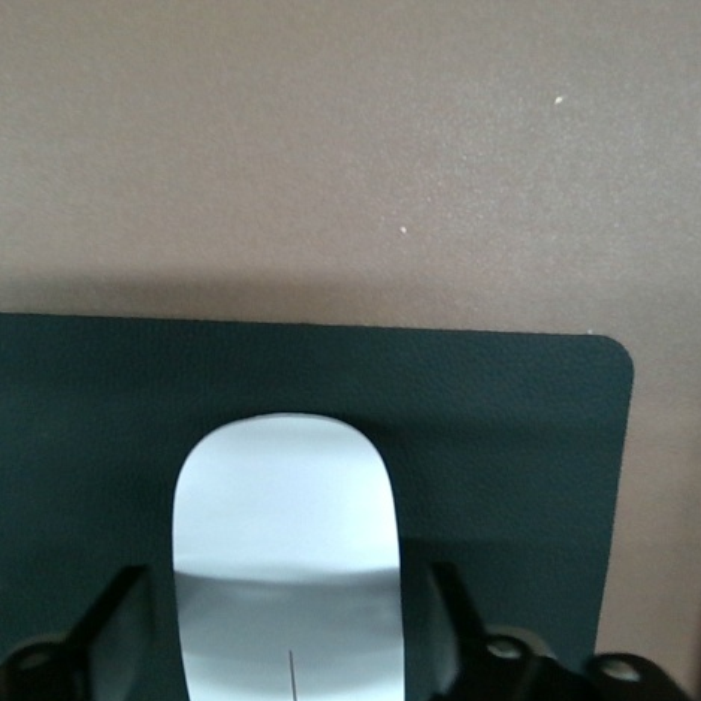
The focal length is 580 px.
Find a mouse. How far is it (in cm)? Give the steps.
Position in the image: (286, 555)
Edge pixels: (176, 573), (400, 562)
Size in the image = sqrt((400 - 176)^2 + (573 - 562)^2) = 224 px
Actual size: about 5.7 cm
Distance = focal length * actual size / size in the image = 580 * 5.7 / 224 = 14.8 cm
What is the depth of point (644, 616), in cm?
16.4
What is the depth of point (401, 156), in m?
0.141
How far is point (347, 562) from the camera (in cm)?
14.6
